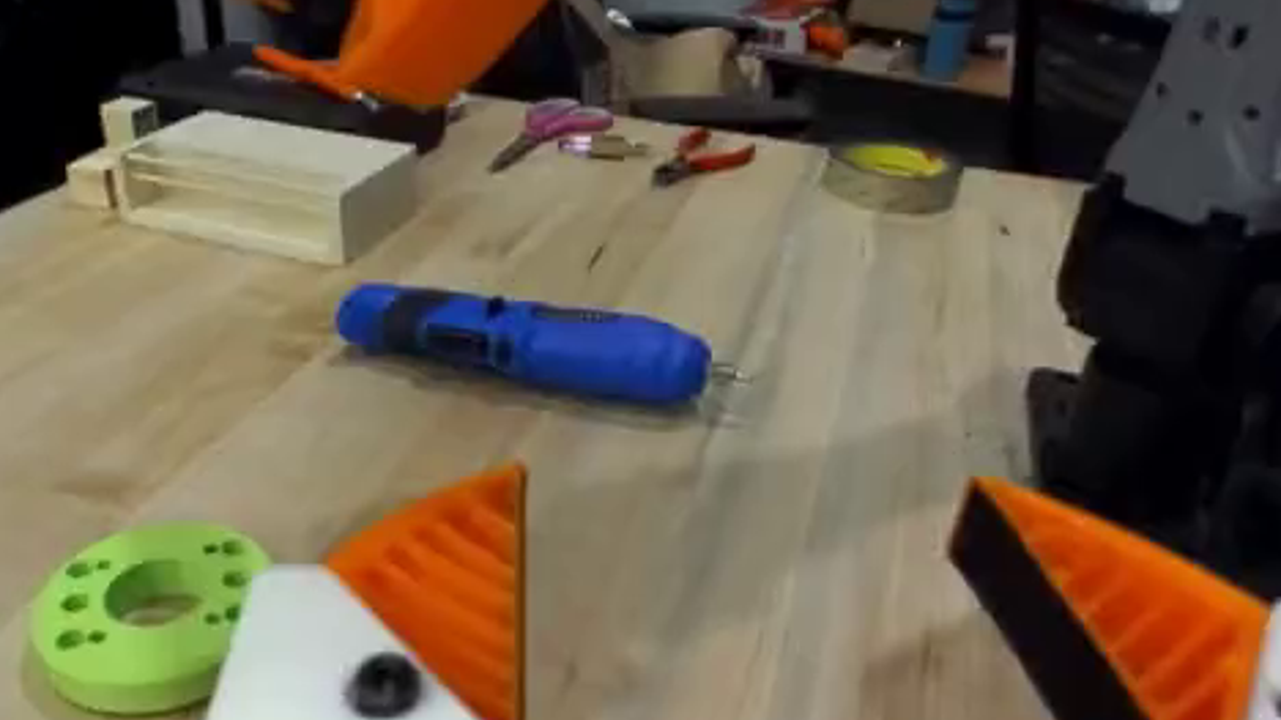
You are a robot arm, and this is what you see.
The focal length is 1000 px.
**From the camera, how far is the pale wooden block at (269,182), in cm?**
roughly 67.7 cm

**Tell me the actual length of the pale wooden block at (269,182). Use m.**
roughly 0.208 m

